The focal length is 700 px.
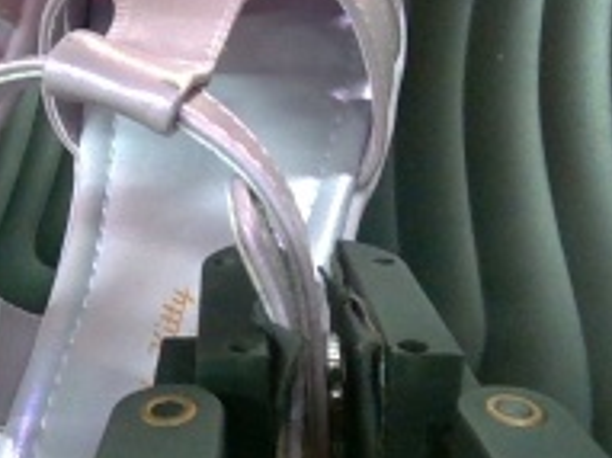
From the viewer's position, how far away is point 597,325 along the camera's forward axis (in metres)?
0.15

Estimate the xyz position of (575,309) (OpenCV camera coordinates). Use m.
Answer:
(0.058, 0.018, 0.156)

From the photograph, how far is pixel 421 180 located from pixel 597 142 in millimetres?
41

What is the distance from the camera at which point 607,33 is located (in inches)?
7.32

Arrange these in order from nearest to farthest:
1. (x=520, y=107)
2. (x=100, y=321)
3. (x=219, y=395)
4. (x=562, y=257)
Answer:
(x=219, y=395), (x=100, y=321), (x=562, y=257), (x=520, y=107)

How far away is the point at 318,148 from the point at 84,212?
0.04 meters

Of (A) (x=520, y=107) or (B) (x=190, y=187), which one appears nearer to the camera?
(B) (x=190, y=187)

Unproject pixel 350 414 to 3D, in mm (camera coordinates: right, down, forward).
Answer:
(5, 23, 85)

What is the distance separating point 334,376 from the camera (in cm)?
8.8

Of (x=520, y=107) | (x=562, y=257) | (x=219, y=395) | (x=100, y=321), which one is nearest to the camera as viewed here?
(x=219, y=395)

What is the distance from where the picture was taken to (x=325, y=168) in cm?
12.0

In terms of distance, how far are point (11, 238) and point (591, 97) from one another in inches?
6.39

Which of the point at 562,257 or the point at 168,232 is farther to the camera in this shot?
the point at 562,257

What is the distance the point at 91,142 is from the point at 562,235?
0.351ft

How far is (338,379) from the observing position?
8.8cm

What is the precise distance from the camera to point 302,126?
12.4 centimetres

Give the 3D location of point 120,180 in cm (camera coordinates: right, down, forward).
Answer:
(-3.1, -0.8, 11.5)

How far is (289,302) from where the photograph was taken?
0.288ft

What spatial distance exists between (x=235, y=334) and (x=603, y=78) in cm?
13.7

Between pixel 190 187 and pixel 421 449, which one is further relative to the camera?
pixel 190 187

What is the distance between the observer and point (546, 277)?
16.2 cm

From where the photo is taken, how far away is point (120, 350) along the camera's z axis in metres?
0.10

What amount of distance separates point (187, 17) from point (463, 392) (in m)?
0.06
